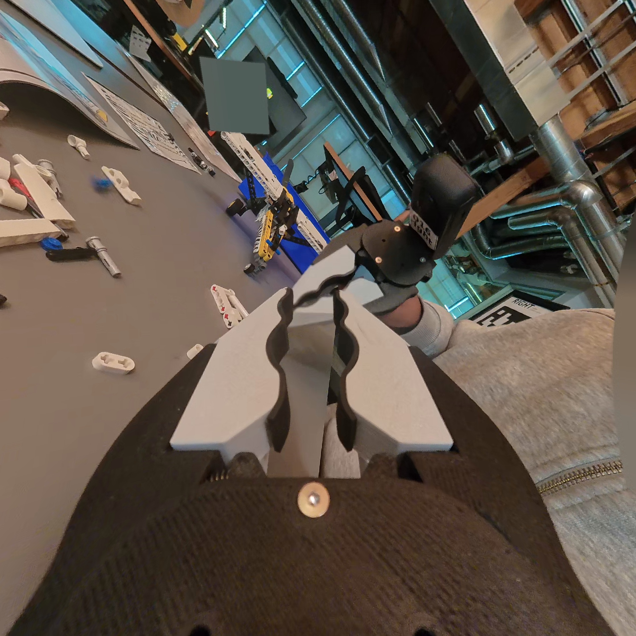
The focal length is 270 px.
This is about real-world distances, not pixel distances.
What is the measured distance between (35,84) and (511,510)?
301 millimetres

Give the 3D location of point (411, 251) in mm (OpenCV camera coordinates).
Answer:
(88, -63, 252)

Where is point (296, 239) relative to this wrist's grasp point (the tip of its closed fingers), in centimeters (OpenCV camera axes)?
(-3.7, -11.9, 30.4)

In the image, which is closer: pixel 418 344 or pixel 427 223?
pixel 427 223

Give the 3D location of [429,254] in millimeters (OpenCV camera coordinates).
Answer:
(105, -60, 252)

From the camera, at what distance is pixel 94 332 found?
0.412 ft

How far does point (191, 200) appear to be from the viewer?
343mm

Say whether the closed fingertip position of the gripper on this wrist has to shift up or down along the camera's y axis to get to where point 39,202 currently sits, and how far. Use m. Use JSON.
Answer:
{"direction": "up", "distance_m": 0.045}

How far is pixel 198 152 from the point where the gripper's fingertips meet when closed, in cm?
58.2

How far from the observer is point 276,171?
60.5 cm

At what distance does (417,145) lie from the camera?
4.44 metres

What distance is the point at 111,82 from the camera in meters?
0.37

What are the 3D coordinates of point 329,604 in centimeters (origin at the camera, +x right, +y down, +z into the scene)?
(0.2, 4.2, 3.9)

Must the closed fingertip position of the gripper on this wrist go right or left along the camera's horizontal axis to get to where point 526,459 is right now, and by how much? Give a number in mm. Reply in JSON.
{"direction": "right", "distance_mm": 150}

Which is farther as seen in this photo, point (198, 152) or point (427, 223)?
point (198, 152)

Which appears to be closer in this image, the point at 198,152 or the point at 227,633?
the point at 227,633

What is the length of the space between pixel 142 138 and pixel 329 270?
30.2 centimetres

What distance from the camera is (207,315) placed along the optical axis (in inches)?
8.29

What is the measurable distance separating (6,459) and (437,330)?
36.3cm

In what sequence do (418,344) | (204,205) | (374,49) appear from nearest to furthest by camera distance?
(418,344) < (204,205) < (374,49)

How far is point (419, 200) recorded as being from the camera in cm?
20.8

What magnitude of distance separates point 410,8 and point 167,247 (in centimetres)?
473.3

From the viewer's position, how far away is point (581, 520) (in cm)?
15.1

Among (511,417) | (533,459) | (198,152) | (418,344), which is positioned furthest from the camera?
(198,152)

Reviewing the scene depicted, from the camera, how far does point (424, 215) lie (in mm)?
218

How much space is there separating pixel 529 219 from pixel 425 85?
2.58 metres

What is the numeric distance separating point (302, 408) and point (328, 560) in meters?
0.21
